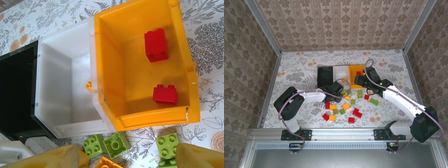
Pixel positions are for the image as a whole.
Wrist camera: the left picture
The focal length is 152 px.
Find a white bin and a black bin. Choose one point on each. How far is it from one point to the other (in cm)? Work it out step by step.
White bin: pixel (66, 77), depth ≈ 31.3 cm
Black bin: pixel (17, 97), depth ≈ 33.2 cm
Offset in the image plane ≈ 12.4 cm
Depth offset = 33.2 - 31.3 = 1.9 cm
Total distance = √(offset in the image plane² + depth offset²) = √(12.4² + 1.9²) = 12.5 cm
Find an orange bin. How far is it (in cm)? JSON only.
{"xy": [155, 117], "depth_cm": 20.7}
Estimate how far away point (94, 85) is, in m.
0.209
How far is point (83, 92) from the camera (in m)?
0.309
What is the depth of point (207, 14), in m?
0.248
